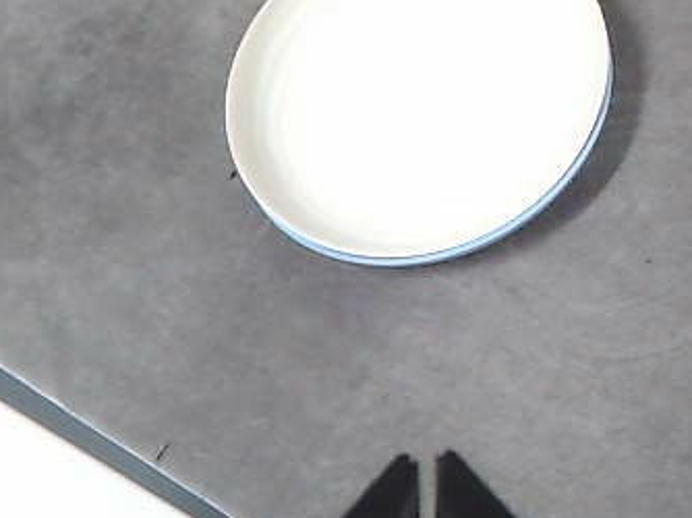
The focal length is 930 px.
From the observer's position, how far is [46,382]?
51.0 cm

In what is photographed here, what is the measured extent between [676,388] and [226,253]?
24.4cm

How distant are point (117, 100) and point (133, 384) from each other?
0.190 m

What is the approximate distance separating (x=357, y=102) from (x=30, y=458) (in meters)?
0.251

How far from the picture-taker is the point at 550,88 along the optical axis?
1.529 feet

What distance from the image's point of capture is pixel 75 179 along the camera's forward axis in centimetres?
56.9

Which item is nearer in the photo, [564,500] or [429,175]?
[564,500]

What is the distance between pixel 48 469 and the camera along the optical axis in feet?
1.591

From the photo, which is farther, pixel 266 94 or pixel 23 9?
pixel 23 9

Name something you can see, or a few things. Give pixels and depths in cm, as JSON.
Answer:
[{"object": "blue plate", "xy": [572, 170], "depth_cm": 42.9}]

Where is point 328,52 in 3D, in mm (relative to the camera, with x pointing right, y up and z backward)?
(-10, 117, -532)

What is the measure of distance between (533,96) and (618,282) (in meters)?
0.109

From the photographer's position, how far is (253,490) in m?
0.442

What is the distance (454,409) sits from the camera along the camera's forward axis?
0.425 metres

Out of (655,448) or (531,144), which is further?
(531,144)

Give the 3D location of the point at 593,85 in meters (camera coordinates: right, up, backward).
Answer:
(0.120, 0.084, -0.446)

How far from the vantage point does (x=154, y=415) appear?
0.479 metres

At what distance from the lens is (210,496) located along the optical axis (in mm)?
448
